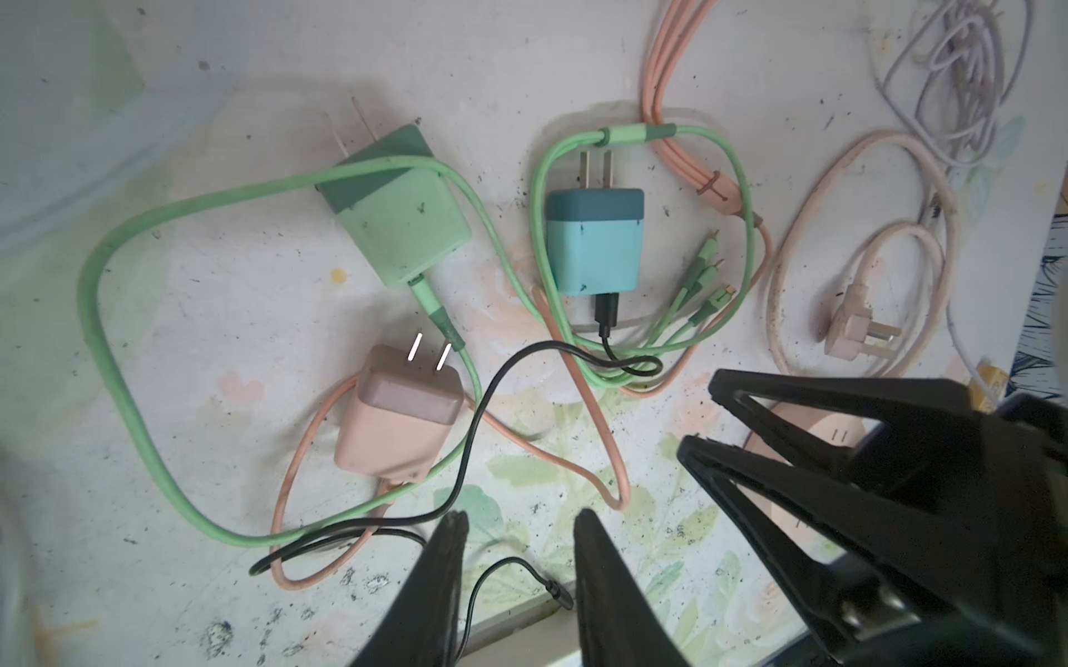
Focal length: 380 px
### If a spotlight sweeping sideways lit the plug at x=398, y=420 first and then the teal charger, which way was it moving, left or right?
Right

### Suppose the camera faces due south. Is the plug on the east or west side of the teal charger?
East

